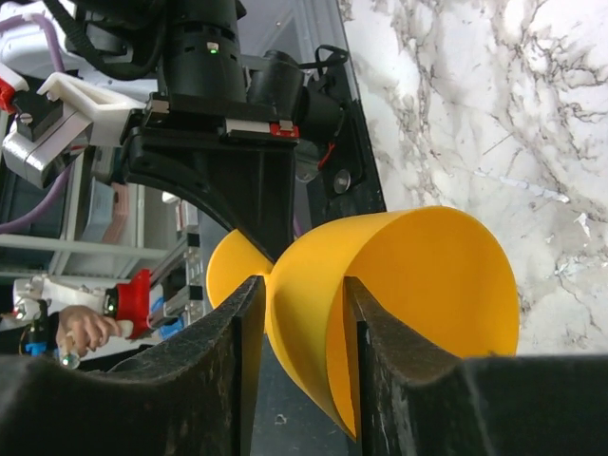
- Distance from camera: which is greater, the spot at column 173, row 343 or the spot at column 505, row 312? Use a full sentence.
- Between the spot at column 173, row 343 and the spot at column 505, row 312, the more distant from the lens is the spot at column 505, row 312.
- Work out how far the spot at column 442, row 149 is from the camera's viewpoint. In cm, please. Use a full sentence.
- The spot at column 442, row 149 sits 40.1 centimeters from the camera.
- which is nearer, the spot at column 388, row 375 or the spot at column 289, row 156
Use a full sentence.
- Looking at the spot at column 388, row 375 and the spot at column 289, row 156, what sits nearer the lens is the spot at column 388, row 375.
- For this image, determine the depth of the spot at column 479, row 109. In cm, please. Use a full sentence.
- In this image, the depth of the spot at column 479, row 109 is roughly 37.3 centimeters.
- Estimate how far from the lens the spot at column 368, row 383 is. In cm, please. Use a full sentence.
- In camera coordinates, the spot at column 368, row 383 has a depth of 7.2 centimeters.
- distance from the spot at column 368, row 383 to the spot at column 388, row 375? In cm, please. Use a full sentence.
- The distance of the spot at column 368, row 383 from the spot at column 388, row 375 is about 1.5 centimeters.
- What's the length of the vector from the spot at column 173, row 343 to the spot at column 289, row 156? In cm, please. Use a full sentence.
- The estimated distance from the spot at column 289, row 156 to the spot at column 173, row 343 is 20.2 centimeters.
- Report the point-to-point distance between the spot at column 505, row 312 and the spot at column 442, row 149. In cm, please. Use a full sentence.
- The straight-line distance between the spot at column 505, row 312 and the spot at column 442, row 149 is 26.3 centimeters.
